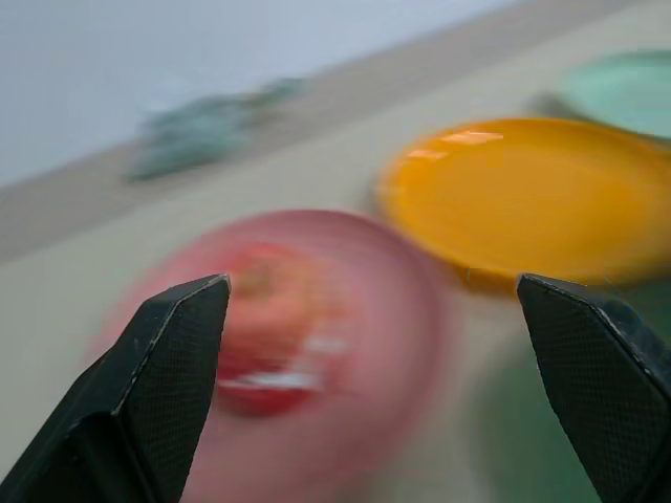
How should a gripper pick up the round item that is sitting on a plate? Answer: Gently, by its sides.
checking depth order, the spot at pixel (437, 255) or the spot at pixel (565, 402) nearer the camera? Answer: The spot at pixel (565, 402).
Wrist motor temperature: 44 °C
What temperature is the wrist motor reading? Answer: The wrist motor is at 44 °C.
At what distance from the camera does the spot at pixel (356, 400) appear? Answer: About 19.8 cm.
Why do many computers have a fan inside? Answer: The fan moves air to keep the parts from getting too hot.
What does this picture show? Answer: A blurry view between two dark gripper fingers shows a round red object on a pink plate, with an orange plate, green dishes and a crumpled teal item nearby.
am i right that the apple @ (274, 326) is further from camera than the spot at pixel (534, 315) Answer: Yes.
distance from the apple @ (274, 326) to the spot at pixel (472, 413)? Answer: About 11.0 cm.
